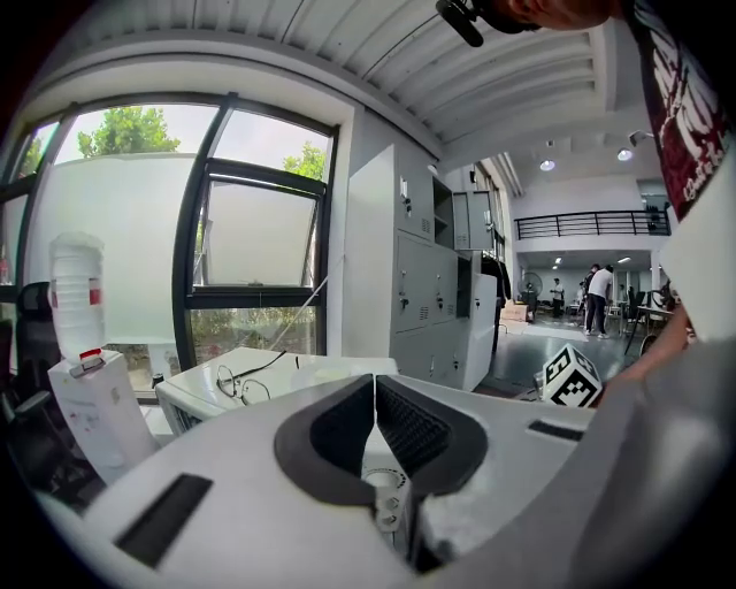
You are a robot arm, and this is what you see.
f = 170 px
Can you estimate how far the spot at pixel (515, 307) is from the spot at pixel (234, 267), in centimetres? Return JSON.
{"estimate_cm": 534.0}
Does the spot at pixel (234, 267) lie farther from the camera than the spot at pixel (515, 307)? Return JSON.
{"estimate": false}
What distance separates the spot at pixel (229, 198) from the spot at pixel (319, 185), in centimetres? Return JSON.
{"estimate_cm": 65.4}
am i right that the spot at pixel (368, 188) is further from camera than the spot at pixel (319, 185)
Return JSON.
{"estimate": false}
